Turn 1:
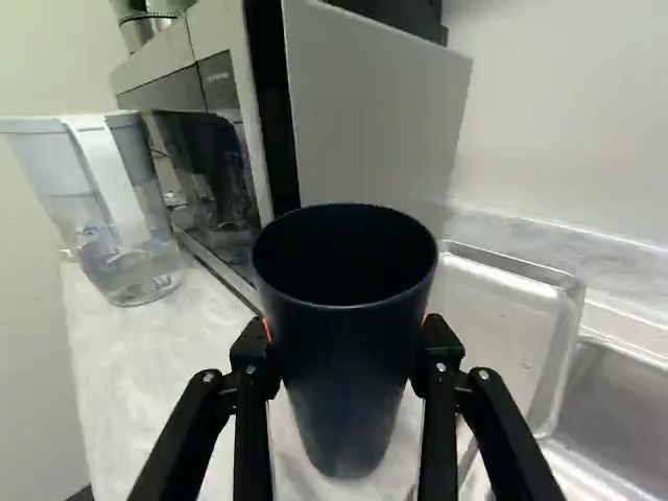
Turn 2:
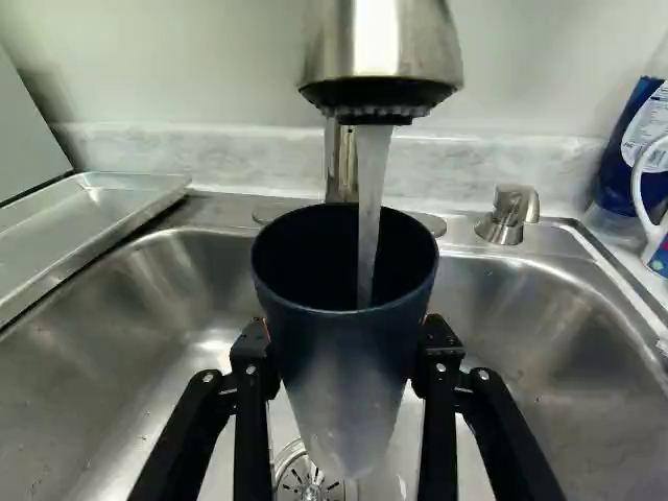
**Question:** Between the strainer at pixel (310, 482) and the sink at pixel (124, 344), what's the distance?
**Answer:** 28.7 cm

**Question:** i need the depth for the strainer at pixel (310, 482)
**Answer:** 30.0 cm

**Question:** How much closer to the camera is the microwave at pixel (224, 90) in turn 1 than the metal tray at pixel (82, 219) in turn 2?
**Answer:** 16.0 cm

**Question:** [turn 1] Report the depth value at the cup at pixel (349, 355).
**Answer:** 9.1 cm

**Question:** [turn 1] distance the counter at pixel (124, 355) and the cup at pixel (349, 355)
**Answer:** 34.5 cm

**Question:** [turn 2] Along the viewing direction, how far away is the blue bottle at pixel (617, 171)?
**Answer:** 28.1 cm

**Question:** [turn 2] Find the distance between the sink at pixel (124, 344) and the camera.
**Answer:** 31.0 cm

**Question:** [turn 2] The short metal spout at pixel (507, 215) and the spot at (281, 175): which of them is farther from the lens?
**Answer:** The spot at (281, 175)

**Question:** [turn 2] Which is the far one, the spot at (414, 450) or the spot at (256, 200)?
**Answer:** The spot at (256, 200)

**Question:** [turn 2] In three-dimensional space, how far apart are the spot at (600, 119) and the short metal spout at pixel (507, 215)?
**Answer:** 19.1 cm

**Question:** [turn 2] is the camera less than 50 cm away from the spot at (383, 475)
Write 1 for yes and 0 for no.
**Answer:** 1

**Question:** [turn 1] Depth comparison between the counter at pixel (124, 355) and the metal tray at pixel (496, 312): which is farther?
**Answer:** The metal tray

